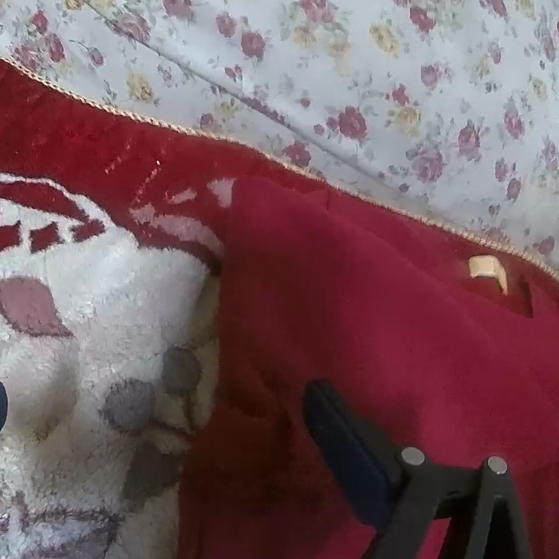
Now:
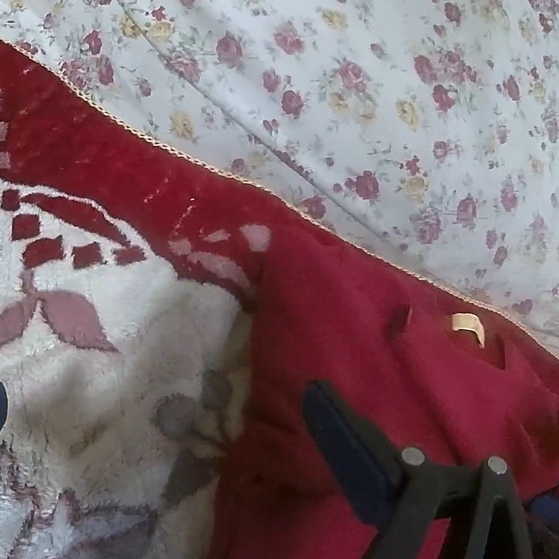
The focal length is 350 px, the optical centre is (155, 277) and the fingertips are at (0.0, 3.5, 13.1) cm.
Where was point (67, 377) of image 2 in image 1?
[19, 369]
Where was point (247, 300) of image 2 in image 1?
[214, 261]
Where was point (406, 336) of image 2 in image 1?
[411, 289]
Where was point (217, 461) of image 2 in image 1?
[185, 455]
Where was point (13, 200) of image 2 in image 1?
out of view
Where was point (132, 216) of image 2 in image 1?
[91, 189]
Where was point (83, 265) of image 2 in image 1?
[40, 248]
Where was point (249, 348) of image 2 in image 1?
[217, 317]
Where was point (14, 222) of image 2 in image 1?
out of view
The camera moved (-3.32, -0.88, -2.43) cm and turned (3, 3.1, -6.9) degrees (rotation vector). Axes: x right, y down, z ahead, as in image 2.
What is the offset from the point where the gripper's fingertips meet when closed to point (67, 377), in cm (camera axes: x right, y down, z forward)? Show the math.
In image 1: (19, 369)
Lens distortion: too large to triangulate
Estimated depth ≈ 17.5 cm
Right of the camera ≈ -4.6 cm
Down from the camera ≈ 5.2 cm
From the fingertips = (right, down, depth) - fingertips = (-4.6, 5.2, 17.5) - (0.0, 3.5, 13.1) = (-4.6, 1.7, 4.4) cm
Would the fingertips close on that exact spot? no
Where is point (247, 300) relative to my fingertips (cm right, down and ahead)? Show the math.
In image 1: (214, 261)
Lens distortion: small
With the camera's turn undone = (214, 261) rotated by (-3, -3.1, 6.9) degrees = (195, 285)
Parallax in x = 195 - 247 = -52 px
Pixels from centre = 195 - 155 = 40 px
Depth = (focal length × move right - pixels from centre × move ahead) / parallax = (350 × (-3.32) - 40 × (-2.43)) / (-52) = (-1162 - (-97.2)) / (-52) = -1064.8 / (-52) = 20.5 cm
Right of the camera = (x - centre x) × depth / focal length = (247 - 155) × 20.5 / 350 = 5.4 cm
Down from the camera = (y - centre y) × depth / focal length = (300 - 277) × 20.5 / 350 = 1.3 cm
From the fingertips = (right, down, depth) - fingertips = (5.4, 1.3, 20.5) - (0.0, 3.5, 13.1) = (5.4, -2.2, 7.4) cm
Would the fingertips close on that exact spot? no
